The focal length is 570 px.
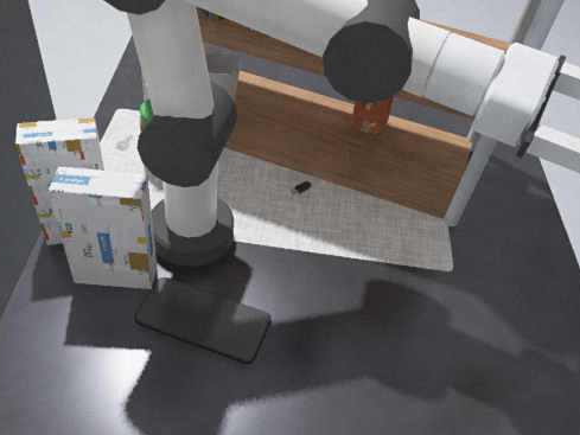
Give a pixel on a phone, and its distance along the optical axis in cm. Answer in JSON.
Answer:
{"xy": [204, 319], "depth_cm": 69.7}

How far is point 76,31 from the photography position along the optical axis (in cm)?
236.1

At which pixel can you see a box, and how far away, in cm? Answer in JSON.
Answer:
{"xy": [106, 226], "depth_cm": 64.4}

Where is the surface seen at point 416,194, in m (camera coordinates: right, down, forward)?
(0.193, -0.034, 0.884)

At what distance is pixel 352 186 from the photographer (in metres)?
0.898

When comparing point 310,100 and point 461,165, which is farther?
point 310,100

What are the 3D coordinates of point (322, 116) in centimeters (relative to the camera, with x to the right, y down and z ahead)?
(5.5, -17.4, 99.7)

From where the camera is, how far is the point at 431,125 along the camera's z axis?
104.4 cm

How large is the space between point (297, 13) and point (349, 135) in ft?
1.414

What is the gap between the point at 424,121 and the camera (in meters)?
1.050

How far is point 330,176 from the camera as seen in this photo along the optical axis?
899 millimetres

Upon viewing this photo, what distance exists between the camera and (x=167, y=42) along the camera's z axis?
557mm

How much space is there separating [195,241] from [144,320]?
12.4cm

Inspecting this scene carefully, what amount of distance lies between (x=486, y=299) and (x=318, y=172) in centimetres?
31.1

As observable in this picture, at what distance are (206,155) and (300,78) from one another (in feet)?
1.746

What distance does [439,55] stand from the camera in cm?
56.7

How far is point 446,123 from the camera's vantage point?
1.052m
